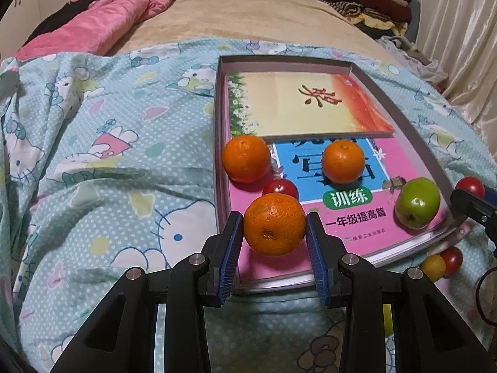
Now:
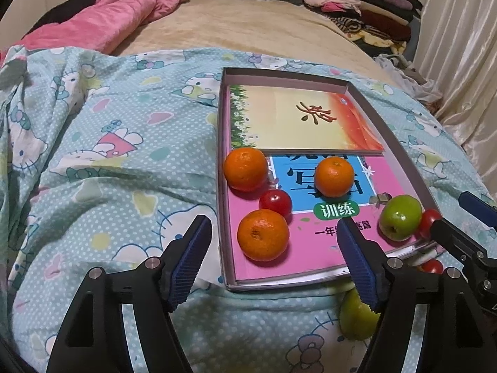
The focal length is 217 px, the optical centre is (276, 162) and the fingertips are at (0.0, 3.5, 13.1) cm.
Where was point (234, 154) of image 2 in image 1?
[233, 143]
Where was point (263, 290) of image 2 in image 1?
[270, 292]
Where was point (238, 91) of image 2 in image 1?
[236, 79]
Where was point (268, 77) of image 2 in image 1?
[267, 62]
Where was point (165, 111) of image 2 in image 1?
[160, 105]
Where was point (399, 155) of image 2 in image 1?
[410, 136]
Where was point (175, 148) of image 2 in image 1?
[171, 143]
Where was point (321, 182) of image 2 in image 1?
[330, 168]
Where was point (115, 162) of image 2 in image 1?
[109, 162]
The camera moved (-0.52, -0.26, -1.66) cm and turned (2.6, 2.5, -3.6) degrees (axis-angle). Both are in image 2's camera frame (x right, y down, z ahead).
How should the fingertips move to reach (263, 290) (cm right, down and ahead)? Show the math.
Same point in image 1: (270, 292)
Lens distortion: noticeable, but triangulation still works here
Corrected for the turn = (270, 292) rotated by (-2.6, -2.5, 3.6) degrees = (251, 305)
Parallax in y = 305 - 290 = 15 px
Pixels from centre = 305 - 162 = 143 px
Depth = (focal length * move down - pixels from centre * move ahead) / parallax = (217 * (-0.26) - 143 * (-1.66)) / 15 = (-56.42 - (-237.38)) / 15 = 180.96 / 15 = 12.1 cm
Right of the camera: about -0.8 cm
Down from the camera: about 8.1 cm
From the fingertips = (right, down, depth) - fingertips = (-0.8, 8.1, 12.1) - (0.0, 3.5, 13.1) = (-0.8, 4.6, -1.0) cm
Between the fingers? no
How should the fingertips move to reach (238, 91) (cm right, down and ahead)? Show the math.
Same point in image 1: (236, 79)
Lens distortion: small
Corrected for the turn = (236, 79) rotated by (-2.6, -2.5, 3.6) degrees = (232, 87)
Parallax in x = 232 - 238 = -6 px, too small to triangulate
Estimated depth: about 29.6 cm
Right of the camera: about -5.5 cm
Down from the camera: about -10.2 cm
From the fingertips = (right, down, depth) - fingertips = (-5.5, -10.2, 29.6) - (0.0, 3.5, 13.1) = (-5.5, -13.7, 16.5) cm
Between the fingers? no
